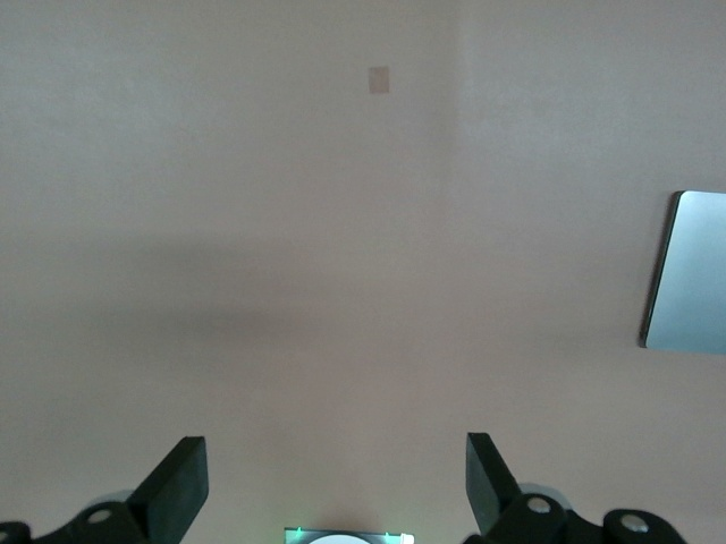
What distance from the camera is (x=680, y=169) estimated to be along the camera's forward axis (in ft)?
1.749

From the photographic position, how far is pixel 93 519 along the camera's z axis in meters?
0.101

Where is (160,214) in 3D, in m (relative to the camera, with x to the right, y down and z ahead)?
(-0.257, -0.078, 0.547)

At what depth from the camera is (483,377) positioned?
598 millimetres

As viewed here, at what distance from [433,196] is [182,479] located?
463mm

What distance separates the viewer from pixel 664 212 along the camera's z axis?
54.6 centimetres

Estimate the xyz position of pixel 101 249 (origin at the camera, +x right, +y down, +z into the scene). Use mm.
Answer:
(-339, -34, 557)

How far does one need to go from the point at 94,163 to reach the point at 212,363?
29.0cm

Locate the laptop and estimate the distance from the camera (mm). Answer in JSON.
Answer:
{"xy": [685, 272], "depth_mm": 558}

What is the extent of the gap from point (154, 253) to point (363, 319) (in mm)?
280

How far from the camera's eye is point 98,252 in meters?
0.558

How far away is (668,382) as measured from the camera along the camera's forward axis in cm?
60.0

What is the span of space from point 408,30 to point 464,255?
10.73 inches

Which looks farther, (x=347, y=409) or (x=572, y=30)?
(x=347, y=409)

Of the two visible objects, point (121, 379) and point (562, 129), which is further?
point (121, 379)

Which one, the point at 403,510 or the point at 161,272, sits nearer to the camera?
the point at 161,272

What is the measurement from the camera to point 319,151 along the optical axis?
52.9 cm

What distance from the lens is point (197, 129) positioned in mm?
523
